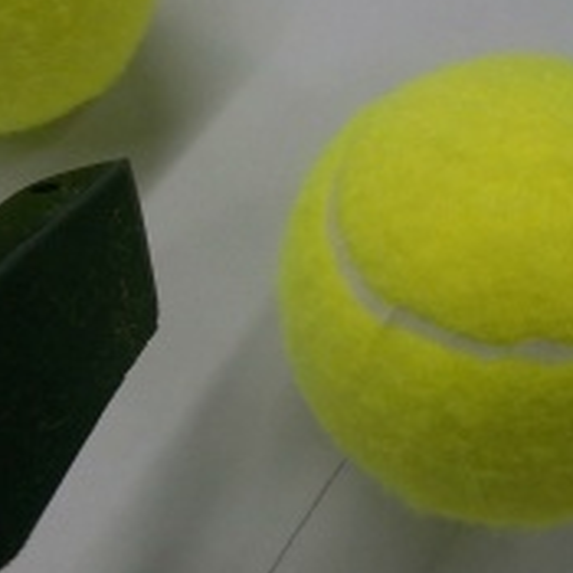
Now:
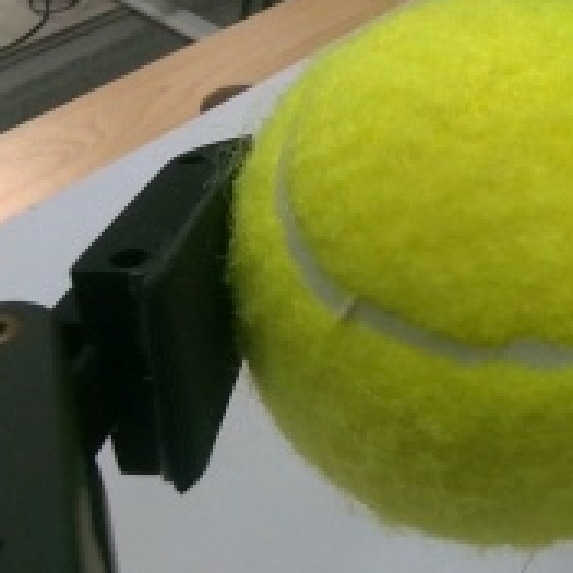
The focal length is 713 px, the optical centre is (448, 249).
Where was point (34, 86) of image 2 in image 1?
out of view
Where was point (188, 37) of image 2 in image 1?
out of view
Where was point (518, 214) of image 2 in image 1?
moved
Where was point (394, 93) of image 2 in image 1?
moved
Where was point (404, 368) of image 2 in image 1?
moved
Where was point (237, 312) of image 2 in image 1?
on the gripper
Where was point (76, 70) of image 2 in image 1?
out of view
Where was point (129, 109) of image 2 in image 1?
out of view
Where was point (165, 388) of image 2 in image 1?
on the gripper
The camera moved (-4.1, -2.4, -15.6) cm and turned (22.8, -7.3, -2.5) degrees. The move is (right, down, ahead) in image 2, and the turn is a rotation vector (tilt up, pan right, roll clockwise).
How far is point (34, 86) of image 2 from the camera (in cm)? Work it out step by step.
In image 1: out of view, so can't triangulate
Depth by eye ~ 161.1 cm
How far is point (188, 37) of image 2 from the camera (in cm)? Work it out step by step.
In image 1: out of view, so can't triangulate
Depth by eye ~ 174.6 cm
